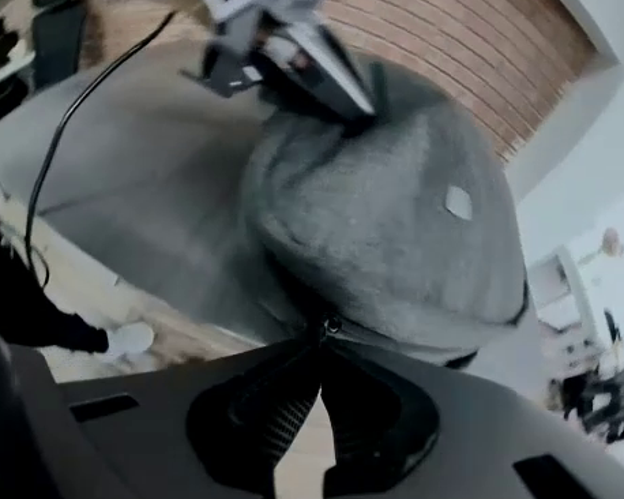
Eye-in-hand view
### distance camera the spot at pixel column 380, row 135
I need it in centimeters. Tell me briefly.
I'd estimate 13.8 cm.

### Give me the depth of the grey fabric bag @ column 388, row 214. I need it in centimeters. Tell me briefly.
Looks like 12.5 cm.

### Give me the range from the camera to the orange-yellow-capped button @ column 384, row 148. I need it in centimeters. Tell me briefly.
I can't spot any orange-yellow-capped button.

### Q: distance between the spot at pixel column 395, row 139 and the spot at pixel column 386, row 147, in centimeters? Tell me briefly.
Close to 1.4 cm.

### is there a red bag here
no

